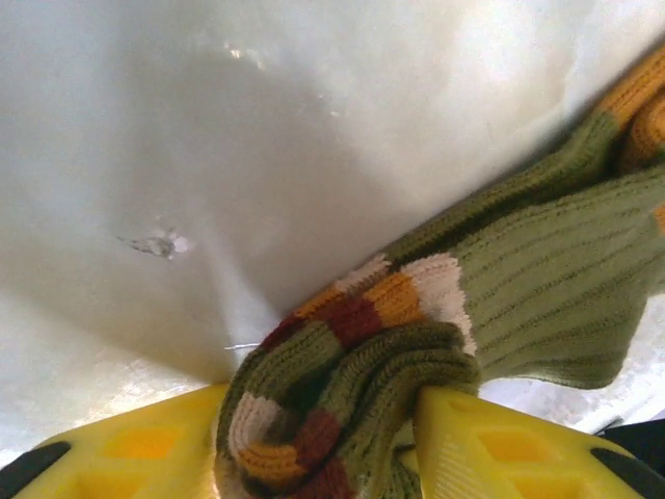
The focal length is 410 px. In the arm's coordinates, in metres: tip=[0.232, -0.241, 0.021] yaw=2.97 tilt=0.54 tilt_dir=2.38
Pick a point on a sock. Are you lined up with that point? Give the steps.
Sock: at (530, 280)
Spot straight below the gripper: (312, 371)
Gap right in the image ≈ 0.048 m
Gap up in the image ≈ 0.023 m
Image right, in the arm's axes = (cos(yaw), sin(yaw)) = (cos(2.97), sin(2.97)) = (-0.985, 0.171)
Image up, in the arm's axes = (-sin(yaw), cos(yaw)) = (-0.171, -0.985)
Move = gap right × image right + gap up × image up = 0.048 × (-0.985, 0.171) + 0.023 × (-0.171, -0.985) = (-0.051, -0.014) m
Goal = tip + move = (0.232, -0.241) + (-0.051, -0.014) = (0.181, -0.255) m
Length of the move = √((-0.051)² + (-0.014)²) = 0.053 m
Lined up (within 0.02 m)? 0.053 ≥ 0.02, so no
